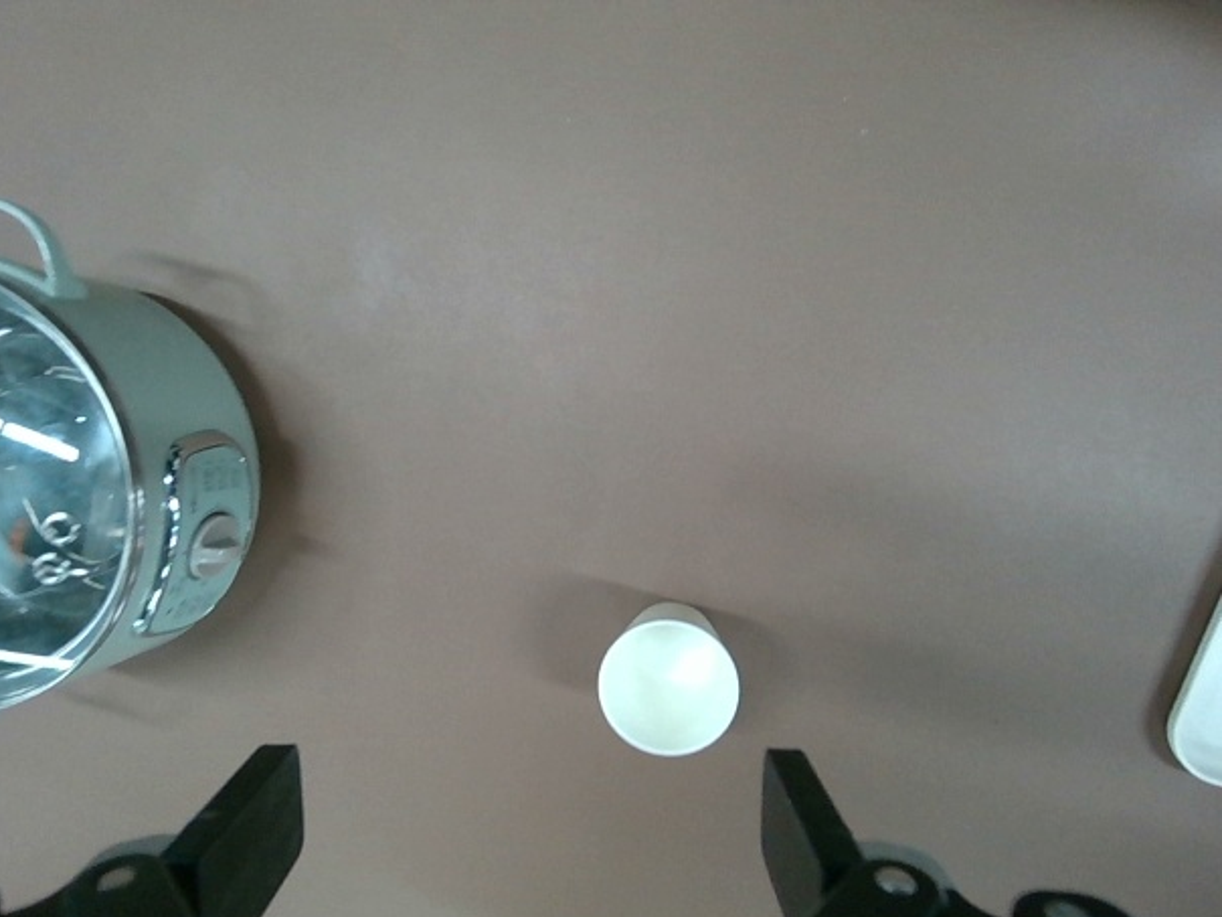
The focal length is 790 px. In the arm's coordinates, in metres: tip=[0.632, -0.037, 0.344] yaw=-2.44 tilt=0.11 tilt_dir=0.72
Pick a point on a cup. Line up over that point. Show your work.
Cup: at (666, 679)
Spot straight below the gripper: (623, 542)
Gap right in the picture ~ 0.028 m
Gap up in the picture ~ -0.068 m
Picture right, in the arm's axes = (cos(yaw), sin(yaw)) = (cos(-2.44), sin(-2.44)) = (-0.764, -0.645)
Picture up, in the arm's axes = (-sin(yaw), cos(yaw)) = (0.645, -0.764)
Move = gap right * picture right + gap up * picture up = 0.028 * (-0.764, -0.645) + (-0.068) * (0.645, -0.764) = (-0.065, 0.034) m
Target = tip + move = (0.632, -0.037) + (-0.065, 0.034) = (0.567, -0.003) m
Distance to move = sqrt((-0.065)**2 + 0.034**2) = 0.073 m
Lined up to begin with (within 0.02 m)? 0.073 >= 0.02, so no
